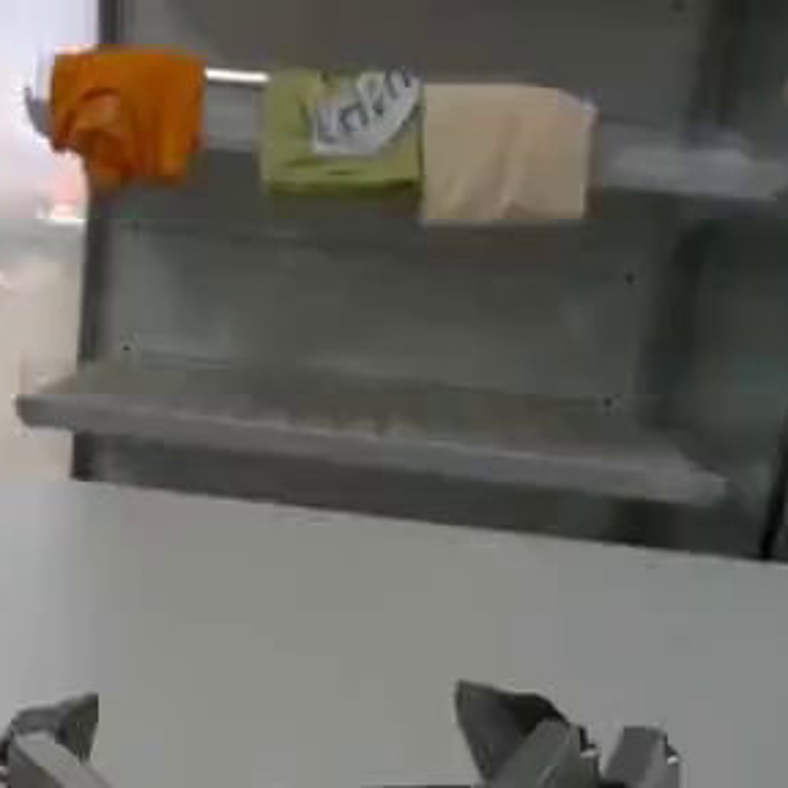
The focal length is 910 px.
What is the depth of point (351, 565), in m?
0.53
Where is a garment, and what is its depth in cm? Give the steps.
Pixel: (340, 121)
Endpoints: (264, 131), (419, 131)
Apparent size = 419 − 264 = 155 px
Real size ≈ 18.2 cm
Depth = focal length × real size ÷ apparent size = 910 × 18.2 ÷ 155 = 106.9 cm
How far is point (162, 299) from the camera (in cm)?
151.1
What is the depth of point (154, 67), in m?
1.06
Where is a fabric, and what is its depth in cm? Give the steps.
Pixel: (127, 91)
Endpoints: (54, 116), (201, 122)
Apparent size = √((201 − 54)² + (122 − 116)²) = 147 px
Real size ≈ 18.2 cm
Depth = focal length × real size ÷ apparent size = 910 × 18.2 ÷ 147 = 112.7 cm
